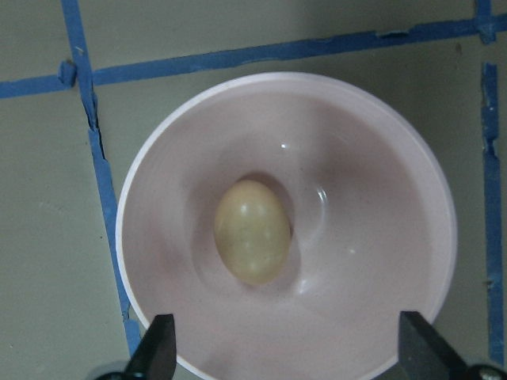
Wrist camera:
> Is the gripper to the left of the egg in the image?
no
